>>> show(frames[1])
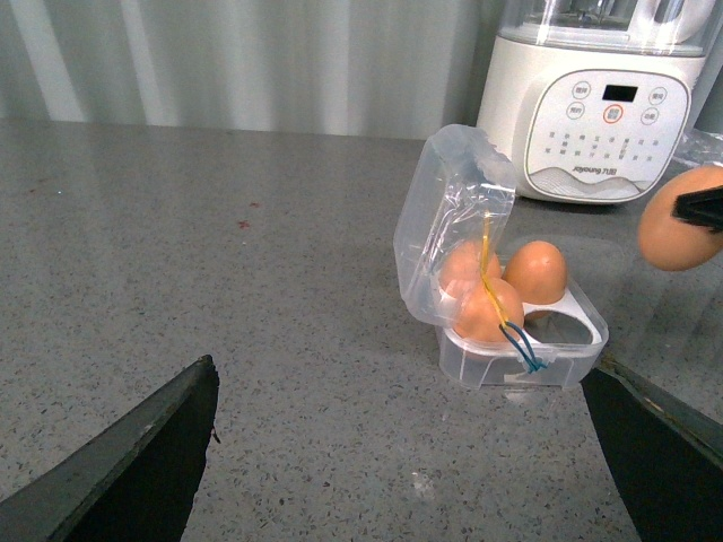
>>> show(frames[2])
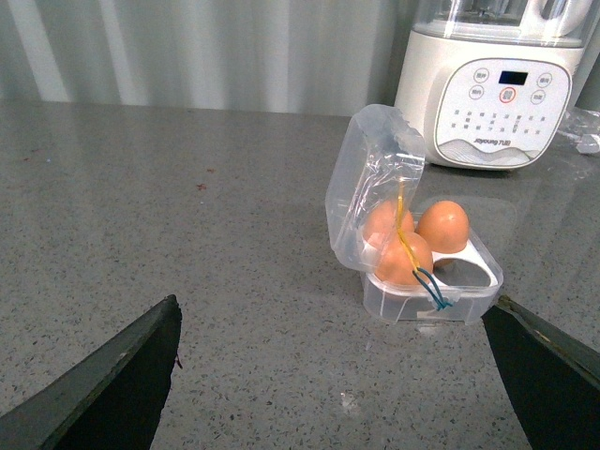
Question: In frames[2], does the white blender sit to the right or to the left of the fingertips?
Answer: Right

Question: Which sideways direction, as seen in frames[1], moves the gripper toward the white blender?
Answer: Right

